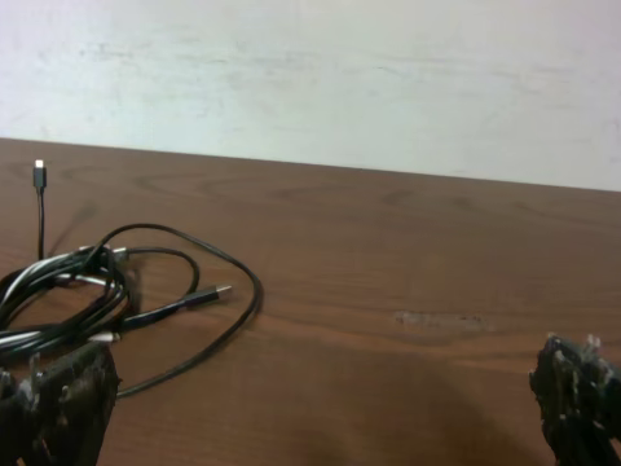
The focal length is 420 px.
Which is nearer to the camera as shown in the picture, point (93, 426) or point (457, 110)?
point (93, 426)

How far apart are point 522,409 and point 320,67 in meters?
0.456

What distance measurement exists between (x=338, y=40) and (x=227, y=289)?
0.359 meters

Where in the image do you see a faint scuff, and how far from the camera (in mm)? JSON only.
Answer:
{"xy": [437, 319], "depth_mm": 350}

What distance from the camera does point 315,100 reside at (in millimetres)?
579

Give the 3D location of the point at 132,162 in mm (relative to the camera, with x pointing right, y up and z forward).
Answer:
(-262, 104, 620)

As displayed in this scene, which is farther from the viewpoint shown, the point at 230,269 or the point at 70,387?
the point at 230,269

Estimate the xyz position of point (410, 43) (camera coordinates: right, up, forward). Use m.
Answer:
(0.126, 0.237, 0.521)

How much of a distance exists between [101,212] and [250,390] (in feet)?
1.044

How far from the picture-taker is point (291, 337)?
0.331 meters

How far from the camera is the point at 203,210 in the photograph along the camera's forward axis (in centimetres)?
50.1

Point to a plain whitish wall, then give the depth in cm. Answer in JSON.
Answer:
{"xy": [360, 78], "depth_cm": 55.3}

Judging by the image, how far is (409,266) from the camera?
0.412 metres

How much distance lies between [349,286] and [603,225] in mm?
328

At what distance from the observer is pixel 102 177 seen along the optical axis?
1.886 ft

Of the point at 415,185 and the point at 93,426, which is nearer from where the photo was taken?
the point at 93,426

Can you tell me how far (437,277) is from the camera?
1.301 feet

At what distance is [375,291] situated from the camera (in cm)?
37.9

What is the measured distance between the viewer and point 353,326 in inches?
13.46
